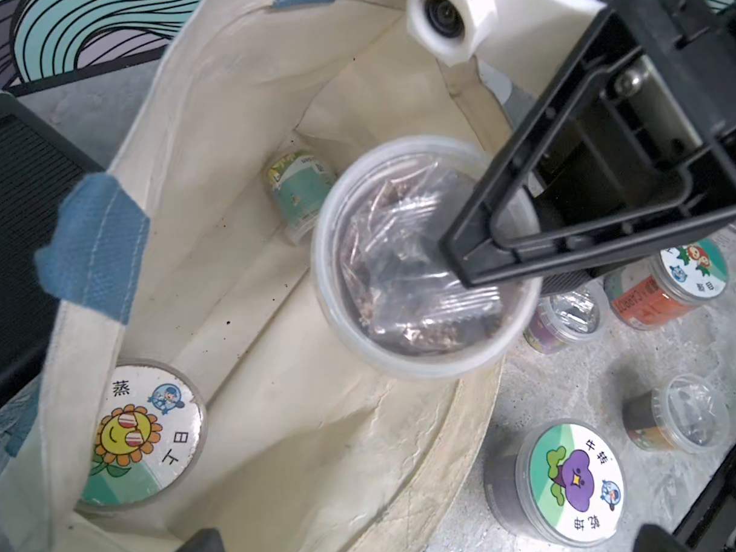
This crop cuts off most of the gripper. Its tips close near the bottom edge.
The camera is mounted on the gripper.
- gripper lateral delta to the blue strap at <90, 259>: Left 10.0 cm.
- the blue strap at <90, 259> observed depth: 12.0 cm.
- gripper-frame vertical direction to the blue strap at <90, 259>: Up.
